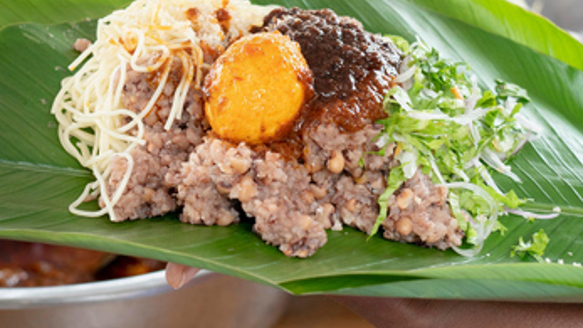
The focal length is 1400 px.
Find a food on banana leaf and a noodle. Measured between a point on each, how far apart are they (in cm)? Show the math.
Food on banana leaf: pixel (286, 125), depth: about 69.0 cm
Noodle: pixel (153, 52), depth: about 71.1 cm
Gap across the image: about 7.7 cm
Depth gap = 71.1 - 69.0 = 2.1 cm
Distance = sqrt(gap across the image^2 + depth gap^2) = sqrt(7.7^2 + 2.1^2) = 8.0 cm
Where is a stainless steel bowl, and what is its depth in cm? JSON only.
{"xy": [32, 327], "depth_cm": 77.8}
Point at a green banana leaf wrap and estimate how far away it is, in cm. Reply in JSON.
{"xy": [19, 174], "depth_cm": 70.9}
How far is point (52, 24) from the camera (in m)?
0.765
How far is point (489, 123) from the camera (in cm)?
72.5
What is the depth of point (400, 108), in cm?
69.6
